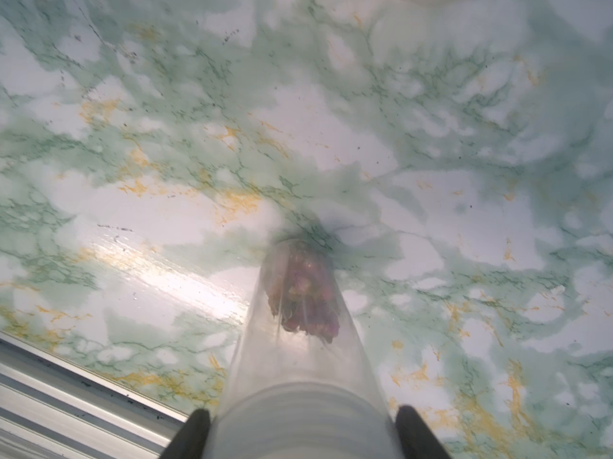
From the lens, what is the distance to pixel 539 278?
27.1cm

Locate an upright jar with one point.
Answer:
[290, 361]

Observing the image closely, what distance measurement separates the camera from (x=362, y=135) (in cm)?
25.0

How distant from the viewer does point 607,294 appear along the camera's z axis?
0.904ft

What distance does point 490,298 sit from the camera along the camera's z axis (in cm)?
27.0

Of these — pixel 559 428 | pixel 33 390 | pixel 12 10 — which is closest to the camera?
pixel 12 10

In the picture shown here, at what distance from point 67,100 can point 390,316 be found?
29.7cm

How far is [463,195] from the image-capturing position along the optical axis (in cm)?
25.9

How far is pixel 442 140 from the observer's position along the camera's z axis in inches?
9.97

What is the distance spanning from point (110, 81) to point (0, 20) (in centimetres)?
8.6

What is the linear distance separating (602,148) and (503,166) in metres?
0.076

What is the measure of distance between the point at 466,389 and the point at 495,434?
0.050 meters

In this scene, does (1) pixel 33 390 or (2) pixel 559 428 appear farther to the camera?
(2) pixel 559 428

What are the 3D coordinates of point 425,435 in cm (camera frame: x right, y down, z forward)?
(2.9, 4.8, 7.9)

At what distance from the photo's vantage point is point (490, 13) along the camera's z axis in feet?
0.802

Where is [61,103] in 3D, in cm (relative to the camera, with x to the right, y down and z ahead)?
(-18.4, -8.8, 23.5)

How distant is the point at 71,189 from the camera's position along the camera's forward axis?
0.243 metres
